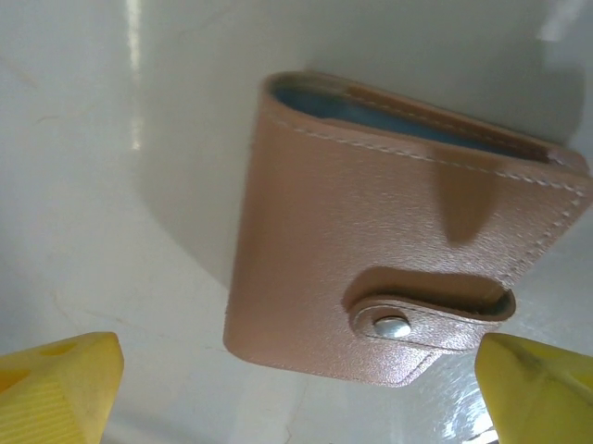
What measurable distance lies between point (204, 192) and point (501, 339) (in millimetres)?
91

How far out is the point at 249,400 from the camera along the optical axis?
215 mm

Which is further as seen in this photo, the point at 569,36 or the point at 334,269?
the point at 334,269

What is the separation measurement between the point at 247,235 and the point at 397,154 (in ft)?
0.144

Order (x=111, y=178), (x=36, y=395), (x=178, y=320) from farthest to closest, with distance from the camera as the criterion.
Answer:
(x=178, y=320)
(x=111, y=178)
(x=36, y=395)

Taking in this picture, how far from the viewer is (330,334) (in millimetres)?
115

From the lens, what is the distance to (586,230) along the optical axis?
0.314 feet

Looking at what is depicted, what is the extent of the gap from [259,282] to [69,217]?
0.283 feet

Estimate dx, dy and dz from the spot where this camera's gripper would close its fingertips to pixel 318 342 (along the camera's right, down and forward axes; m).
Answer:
(0.006, 0.006, 0.025)

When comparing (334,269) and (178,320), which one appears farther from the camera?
(178,320)

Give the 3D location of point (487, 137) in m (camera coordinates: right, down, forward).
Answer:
(0.044, -0.019, 0.082)

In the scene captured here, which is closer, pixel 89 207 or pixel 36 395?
pixel 36 395

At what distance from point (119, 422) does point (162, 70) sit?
0.314 metres

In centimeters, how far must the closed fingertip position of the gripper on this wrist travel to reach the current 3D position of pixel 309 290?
1.7

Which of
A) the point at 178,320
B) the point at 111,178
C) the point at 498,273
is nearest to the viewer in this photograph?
the point at 498,273

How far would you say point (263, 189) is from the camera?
0.270 ft

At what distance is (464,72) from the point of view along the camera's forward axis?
3.05 inches

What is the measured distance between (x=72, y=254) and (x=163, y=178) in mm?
71

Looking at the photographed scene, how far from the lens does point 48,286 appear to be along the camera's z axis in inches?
6.96

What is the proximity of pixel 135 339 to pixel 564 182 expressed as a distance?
198mm

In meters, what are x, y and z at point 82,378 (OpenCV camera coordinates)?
(-0.046, 0.034, 0.078)

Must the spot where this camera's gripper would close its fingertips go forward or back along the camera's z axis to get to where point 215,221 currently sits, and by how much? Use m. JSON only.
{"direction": "forward", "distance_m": 0.029}

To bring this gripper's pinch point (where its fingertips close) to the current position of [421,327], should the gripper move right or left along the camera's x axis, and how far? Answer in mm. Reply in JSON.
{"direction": "right", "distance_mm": 34}

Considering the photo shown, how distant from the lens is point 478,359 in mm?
93

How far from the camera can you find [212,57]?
0.087m

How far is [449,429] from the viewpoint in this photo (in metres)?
0.186

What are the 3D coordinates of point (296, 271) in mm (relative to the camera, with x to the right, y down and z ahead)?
(1, 13, 97)
